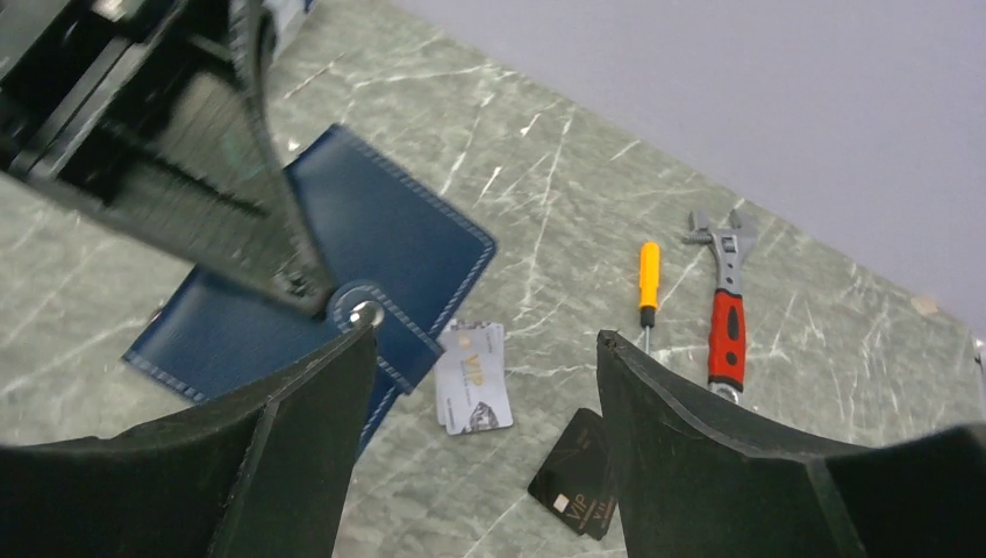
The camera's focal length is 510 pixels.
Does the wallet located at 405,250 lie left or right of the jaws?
left

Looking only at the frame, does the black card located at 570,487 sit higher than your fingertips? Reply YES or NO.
NO

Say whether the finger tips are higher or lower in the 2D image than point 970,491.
higher

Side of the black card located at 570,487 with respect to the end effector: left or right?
right

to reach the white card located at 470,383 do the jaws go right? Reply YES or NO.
NO

